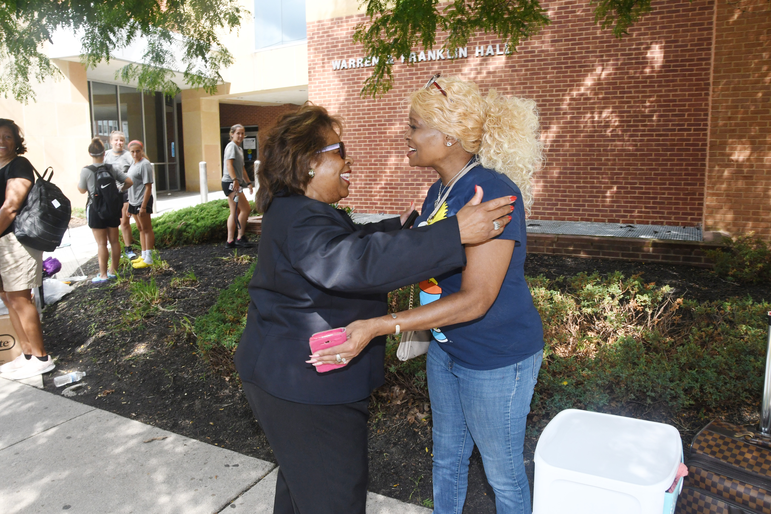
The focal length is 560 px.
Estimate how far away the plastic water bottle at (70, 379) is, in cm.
467.6
